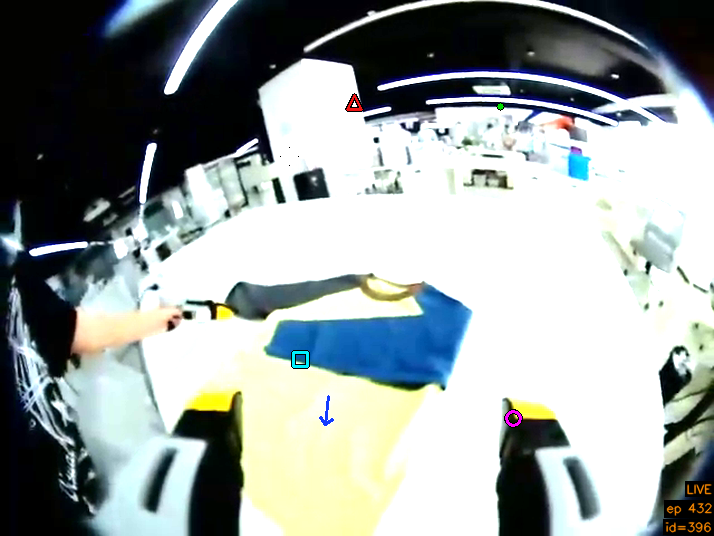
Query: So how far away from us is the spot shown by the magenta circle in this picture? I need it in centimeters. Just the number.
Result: 8
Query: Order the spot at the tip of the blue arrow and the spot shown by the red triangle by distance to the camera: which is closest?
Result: spot at the tip of the blue arrow
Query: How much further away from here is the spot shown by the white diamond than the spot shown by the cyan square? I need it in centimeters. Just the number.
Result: 226
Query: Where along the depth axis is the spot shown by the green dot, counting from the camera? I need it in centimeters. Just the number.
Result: 410
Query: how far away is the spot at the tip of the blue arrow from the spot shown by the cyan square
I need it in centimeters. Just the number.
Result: 12
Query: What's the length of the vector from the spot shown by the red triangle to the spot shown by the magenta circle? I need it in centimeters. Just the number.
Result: 362
